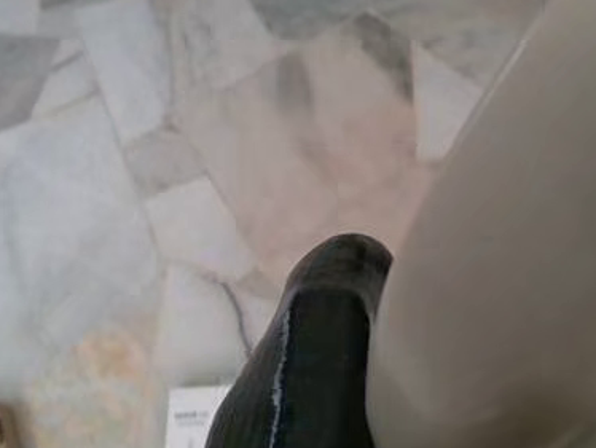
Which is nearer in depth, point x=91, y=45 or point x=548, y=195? Point x=548, y=195 is closer to the camera.
